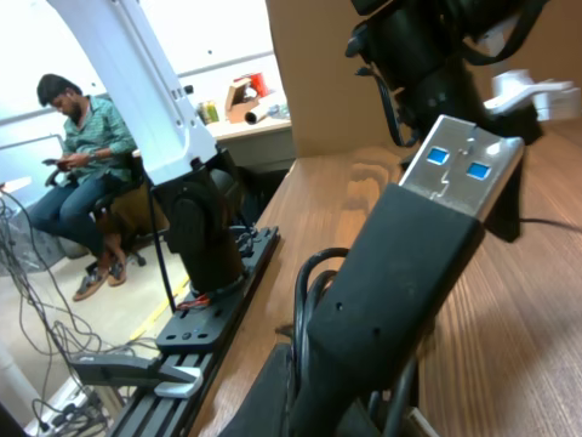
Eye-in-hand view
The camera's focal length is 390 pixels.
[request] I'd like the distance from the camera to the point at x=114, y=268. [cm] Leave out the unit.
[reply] 247.6
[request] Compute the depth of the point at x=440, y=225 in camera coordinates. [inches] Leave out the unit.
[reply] 3.7
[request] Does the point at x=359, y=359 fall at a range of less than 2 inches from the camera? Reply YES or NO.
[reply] NO
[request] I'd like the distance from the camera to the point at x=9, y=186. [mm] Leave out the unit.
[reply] 1455
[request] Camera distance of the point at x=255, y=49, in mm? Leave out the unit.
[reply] 2318
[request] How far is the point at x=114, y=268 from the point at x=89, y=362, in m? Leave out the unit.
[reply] 2.318
